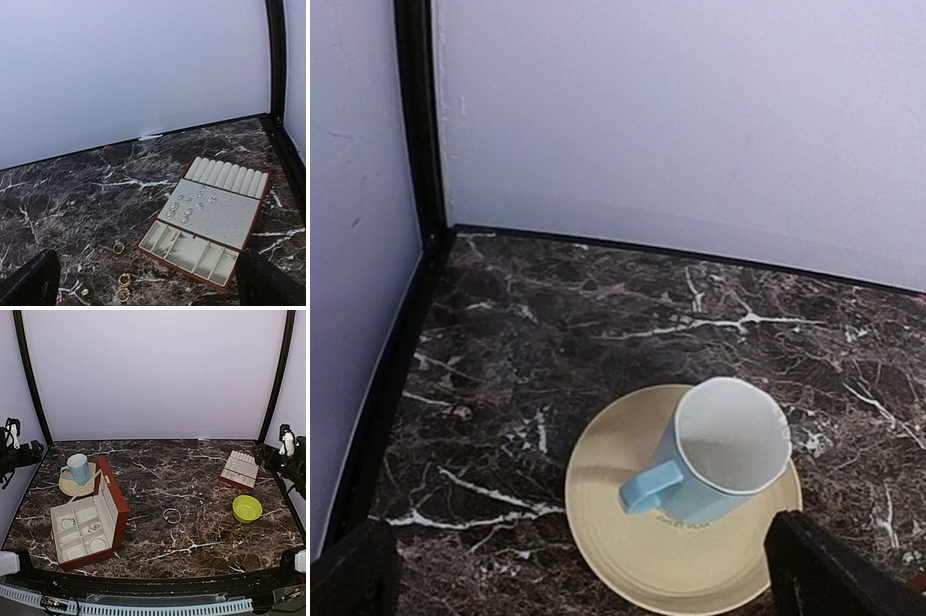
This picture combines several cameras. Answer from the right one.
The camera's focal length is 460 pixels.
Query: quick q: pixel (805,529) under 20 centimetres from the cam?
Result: yes
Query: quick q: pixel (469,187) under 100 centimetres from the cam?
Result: yes
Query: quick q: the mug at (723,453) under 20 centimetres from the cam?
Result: no
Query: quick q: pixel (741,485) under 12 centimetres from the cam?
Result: no
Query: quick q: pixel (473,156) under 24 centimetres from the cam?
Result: no
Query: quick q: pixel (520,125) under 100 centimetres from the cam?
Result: yes
